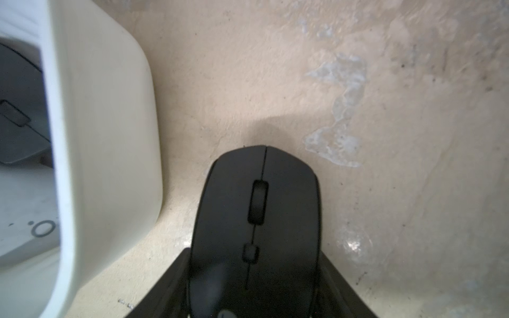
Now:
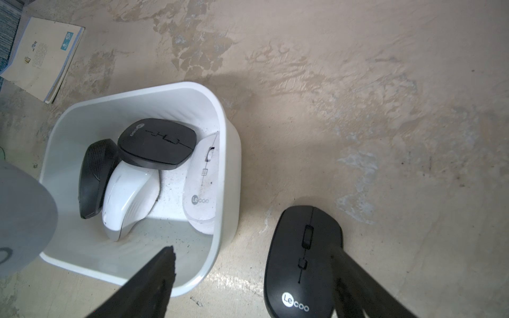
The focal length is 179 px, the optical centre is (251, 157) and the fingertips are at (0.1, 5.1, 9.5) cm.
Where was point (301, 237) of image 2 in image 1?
[247, 203]
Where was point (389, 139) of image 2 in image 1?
[384, 27]
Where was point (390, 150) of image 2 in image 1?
[385, 46]
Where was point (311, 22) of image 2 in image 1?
out of view
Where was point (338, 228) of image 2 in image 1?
[311, 177]
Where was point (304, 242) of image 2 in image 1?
[252, 214]
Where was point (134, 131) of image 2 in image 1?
out of view
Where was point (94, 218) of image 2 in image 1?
out of view
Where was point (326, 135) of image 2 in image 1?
[285, 34]
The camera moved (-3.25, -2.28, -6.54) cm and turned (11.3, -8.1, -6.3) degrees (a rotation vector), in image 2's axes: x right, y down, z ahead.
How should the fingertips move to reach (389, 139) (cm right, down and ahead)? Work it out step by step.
Same point in image 1: (384, 27)
Lens distortion: small
With the camera's turn undone = (384, 27) rotated by (-11.3, 8.1, 6.3) degrees = (422, 79)
Parallax in y = 79 - 139 = -60 px
Pixels from centre = 79 - 157 = -78 px
Depth = (focal length × move down - pixels from centre × move ahead) / parallax = (179 × (-2.28) - (-78) × (-6.54)) / (-60) = (-408.12 - 510.12) / (-60) = -918.24 / (-60) = 15.3 cm
Right of the camera = (x - centre x) × depth / focal length = (389 - 251) × 15.3 / 179 = 11.8 cm
Down from the camera = (y - centre y) × depth / focal length = (139 - 157) × 15.3 / 179 = -1.5 cm
Offset = (right, down, depth) - fingertips = (11.8, -1.5, 15.3) - (0.1, 5.1, 9.5) = (11.7, -6.6, 5.8) cm
Would closing now pinch that exact spot? no
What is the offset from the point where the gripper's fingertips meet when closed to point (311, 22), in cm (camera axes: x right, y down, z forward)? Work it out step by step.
Same point in image 1: out of view, so can't triangulate
Depth ≈ 20.6 cm
Right of the camera ≈ 6.9 cm
Down from the camera ≈ -14.5 cm
Offset = (right, down, depth) - fingertips = (6.9, -14.5, 20.6) - (0.1, 5.1, 9.5) = (6.8, -19.6, 11.1) cm
Would closing now pinch that exact spot? no
